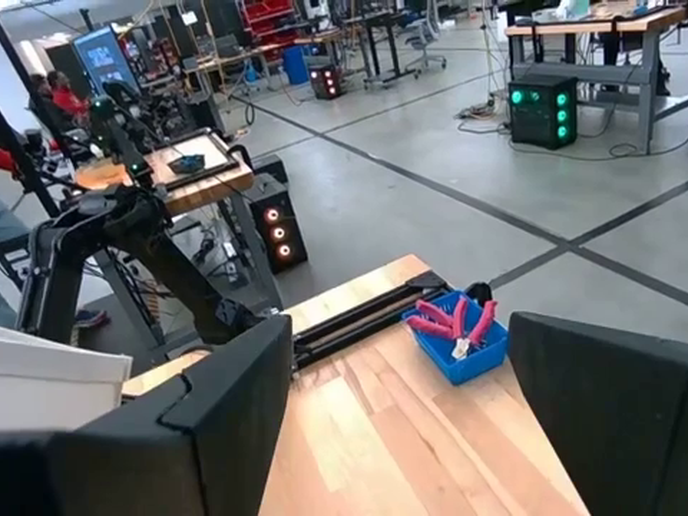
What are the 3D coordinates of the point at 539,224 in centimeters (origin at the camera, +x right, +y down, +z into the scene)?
(112.0, -19.3, 262.0)

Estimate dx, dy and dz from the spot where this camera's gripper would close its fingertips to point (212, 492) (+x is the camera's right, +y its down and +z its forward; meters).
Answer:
(-0.034, 0.016, -0.041)

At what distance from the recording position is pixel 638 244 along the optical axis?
7.370 ft

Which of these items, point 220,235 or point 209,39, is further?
point 209,39

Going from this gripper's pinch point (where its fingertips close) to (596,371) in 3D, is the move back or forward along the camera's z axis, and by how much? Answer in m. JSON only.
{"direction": "back", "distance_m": 0.039}

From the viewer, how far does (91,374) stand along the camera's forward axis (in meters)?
0.234

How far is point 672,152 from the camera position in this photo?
116.84 inches

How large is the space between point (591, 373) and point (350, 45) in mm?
7135

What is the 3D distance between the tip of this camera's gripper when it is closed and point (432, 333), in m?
0.645

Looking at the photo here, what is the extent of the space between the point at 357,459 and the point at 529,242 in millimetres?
2135

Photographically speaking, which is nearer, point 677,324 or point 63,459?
point 63,459

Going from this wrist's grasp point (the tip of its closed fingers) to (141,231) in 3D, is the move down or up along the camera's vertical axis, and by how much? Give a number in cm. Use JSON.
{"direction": "up", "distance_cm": 5.0}

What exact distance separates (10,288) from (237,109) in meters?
4.894

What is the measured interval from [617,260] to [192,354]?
2.055 meters

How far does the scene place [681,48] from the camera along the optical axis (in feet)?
12.679

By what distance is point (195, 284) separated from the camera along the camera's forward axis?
0.662 metres

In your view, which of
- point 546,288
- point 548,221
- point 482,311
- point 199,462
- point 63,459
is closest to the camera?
point 63,459

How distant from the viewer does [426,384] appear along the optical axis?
71.0 centimetres

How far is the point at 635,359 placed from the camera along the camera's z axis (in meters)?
0.069

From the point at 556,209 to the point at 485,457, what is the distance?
2454 mm

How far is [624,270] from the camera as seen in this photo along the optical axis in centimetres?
210.4

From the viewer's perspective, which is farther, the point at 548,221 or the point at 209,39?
the point at 209,39

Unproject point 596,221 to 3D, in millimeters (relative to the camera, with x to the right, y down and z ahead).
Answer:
(1395, -202, 2507)

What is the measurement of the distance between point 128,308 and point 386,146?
2967 millimetres

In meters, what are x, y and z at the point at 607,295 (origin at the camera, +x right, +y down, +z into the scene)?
(1.151, 0.166, 1.990)

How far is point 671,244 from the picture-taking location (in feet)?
7.173

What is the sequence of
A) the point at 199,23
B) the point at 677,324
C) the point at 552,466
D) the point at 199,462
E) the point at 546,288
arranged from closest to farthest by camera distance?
1. the point at 199,462
2. the point at 552,466
3. the point at 677,324
4. the point at 546,288
5. the point at 199,23
